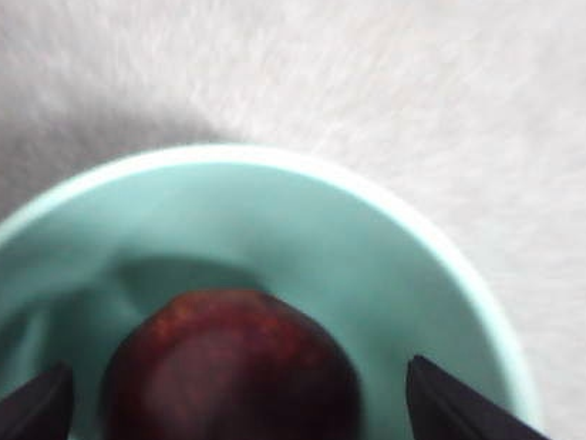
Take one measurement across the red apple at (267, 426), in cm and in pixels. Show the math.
Physical size: about 5.0 cm
Edge pixels: (98, 426), (360, 426)
Size in the image = 360 - 98 = 262 px
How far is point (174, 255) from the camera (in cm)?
16.0
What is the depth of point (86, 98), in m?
0.18
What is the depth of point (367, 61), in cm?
19.1
